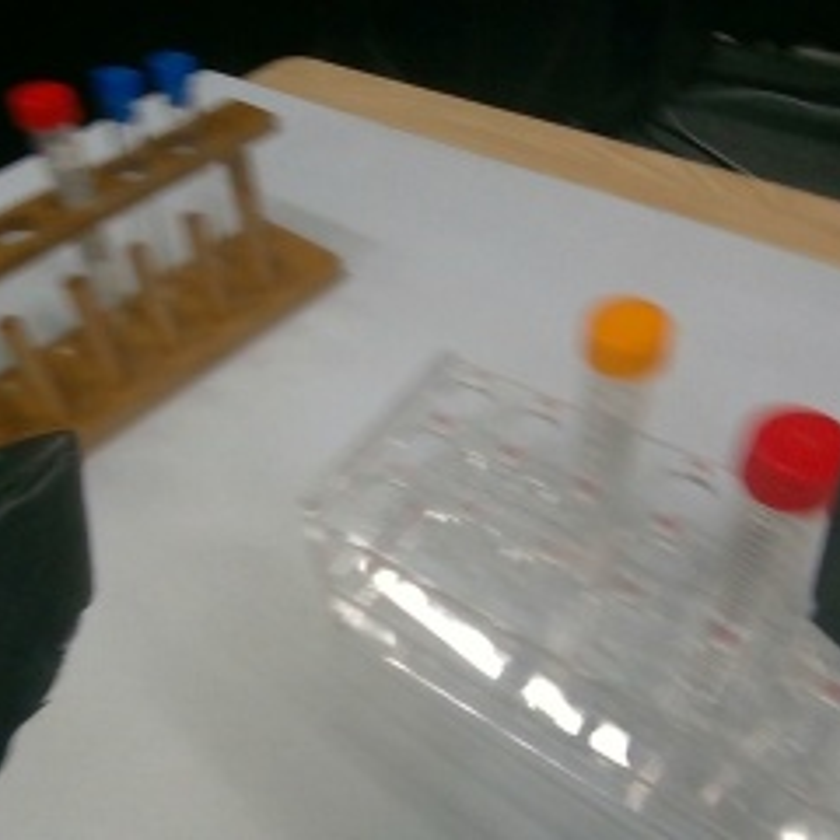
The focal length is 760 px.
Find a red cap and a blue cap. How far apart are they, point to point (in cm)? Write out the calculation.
Red cap: pixel (792, 463), depth ≈ 14.7 cm
Blue cap: pixel (113, 78), depth ≈ 32.0 cm
Difference across the image ≈ 24.4 cm
Depth difference = 32.0 − 14.7 = 17.3 cm
Total distance = √(difference across the image² + depth difference²) = √(24.4² + 17.3²) = 29.9 cm
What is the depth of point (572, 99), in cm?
156.9
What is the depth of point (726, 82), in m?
1.888
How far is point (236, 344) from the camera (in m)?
0.375
